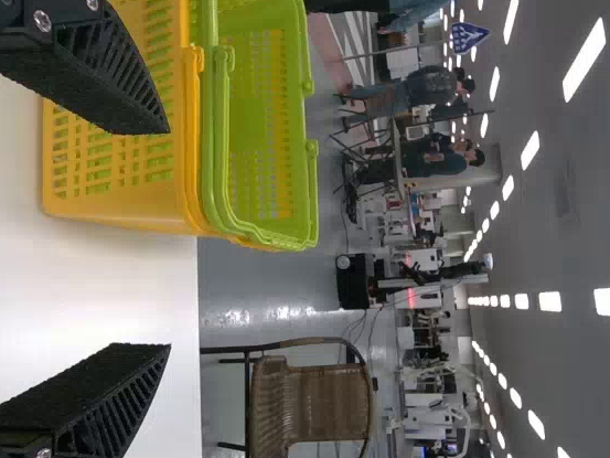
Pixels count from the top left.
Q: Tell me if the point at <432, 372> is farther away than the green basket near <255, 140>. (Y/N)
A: Y
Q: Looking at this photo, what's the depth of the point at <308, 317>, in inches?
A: 138.3 inches
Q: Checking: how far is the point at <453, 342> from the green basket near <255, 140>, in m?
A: 7.620 metres
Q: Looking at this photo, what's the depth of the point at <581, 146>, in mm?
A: 4446 millimetres
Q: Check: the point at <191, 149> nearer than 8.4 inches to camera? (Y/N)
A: N
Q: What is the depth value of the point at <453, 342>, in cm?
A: 741.6 centimetres
